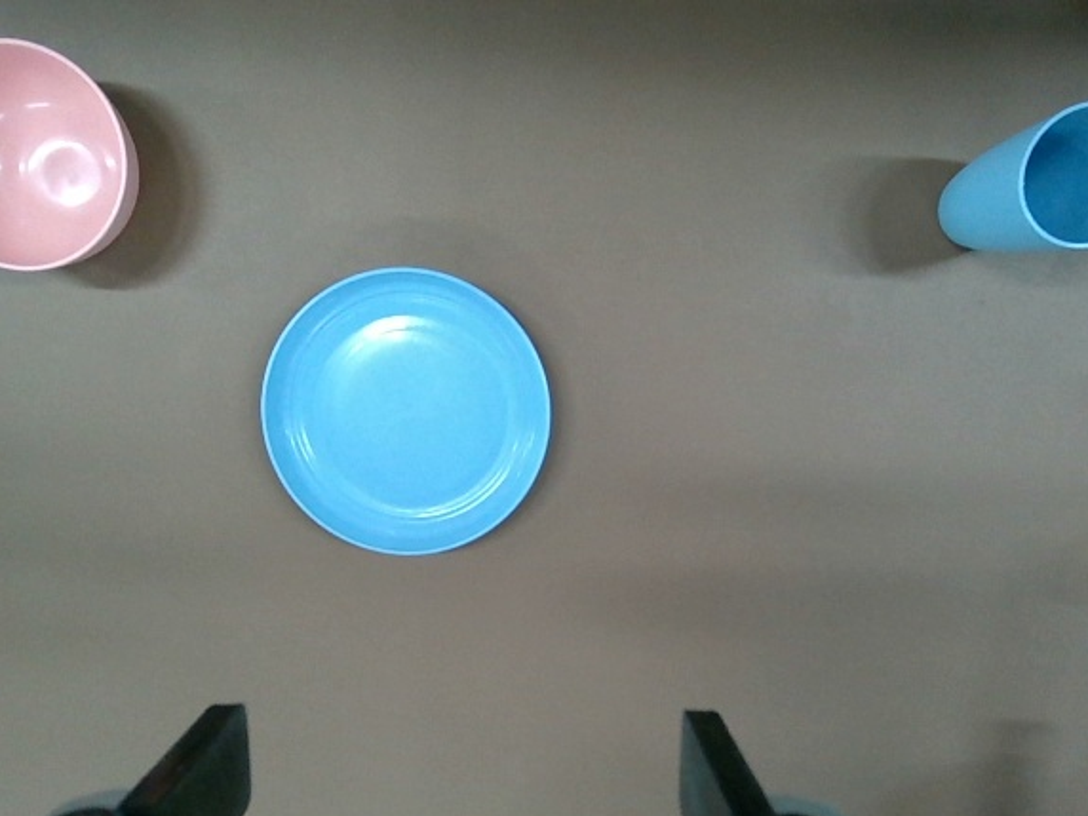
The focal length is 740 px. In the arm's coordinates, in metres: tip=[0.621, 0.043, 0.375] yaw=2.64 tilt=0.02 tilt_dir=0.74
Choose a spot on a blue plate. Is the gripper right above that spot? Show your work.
Blue plate: at (406, 409)
Spot straight below the gripper: (503, 473)
Error right in the image ≈ -0.068 m
Error up in the image ≈ 0.046 m
Image right, in the arm's axes = (cos(yaw), sin(yaw)) = (cos(2.64), sin(2.64)) = (-0.877, 0.481)
Image up, in the arm's axes = (-sin(yaw), cos(yaw)) = (-0.481, -0.877)
Move = error right * image right + error up * image up = -0.068 * (-0.877, 0.481) + 0.046 * (-0.481, -0.877) = (0.038, -0.073) m
Goal = tip + move = (0.621, 0.043) + (0.038, -0.073) = (0.659, -0.030) m
Distance to move = sqrt(0.038^2 + (-0.073)^2) = 0.082 m
Lined up (within 0.02 m)? 0.082 >= 0.02, so no
